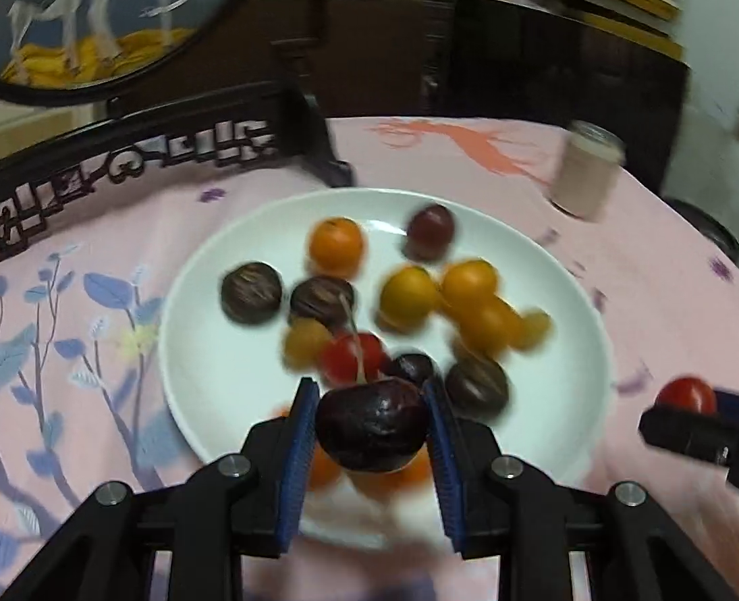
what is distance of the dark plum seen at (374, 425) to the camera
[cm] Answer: 10.4 centimetres
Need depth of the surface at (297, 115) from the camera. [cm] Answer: 37.0 centimetres
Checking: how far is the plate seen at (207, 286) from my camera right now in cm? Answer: 23.8 centimetres
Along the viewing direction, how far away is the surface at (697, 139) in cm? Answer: 112.2 centimetres
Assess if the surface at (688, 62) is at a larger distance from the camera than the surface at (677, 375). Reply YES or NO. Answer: YES
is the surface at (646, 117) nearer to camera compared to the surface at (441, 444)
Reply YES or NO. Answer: NO
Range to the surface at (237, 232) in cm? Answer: 26.7 centimetres
